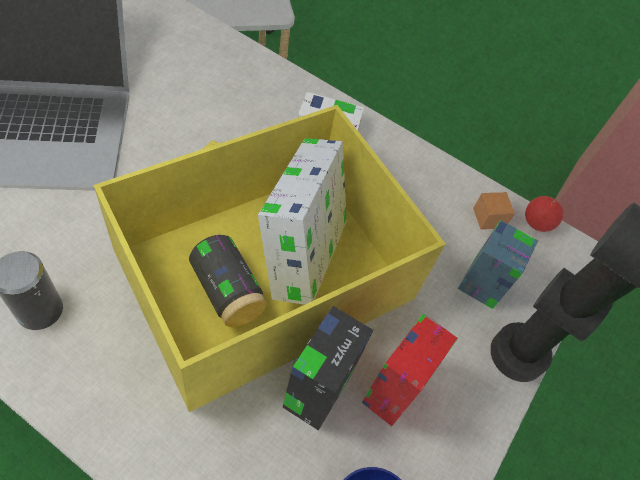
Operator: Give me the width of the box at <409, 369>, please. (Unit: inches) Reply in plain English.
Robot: Somewhere near 2.1 in.
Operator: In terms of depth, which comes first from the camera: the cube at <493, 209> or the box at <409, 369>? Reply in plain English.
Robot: The box is closest.
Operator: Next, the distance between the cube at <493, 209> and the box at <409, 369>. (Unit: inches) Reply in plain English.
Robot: Estimated: 16.5 in.
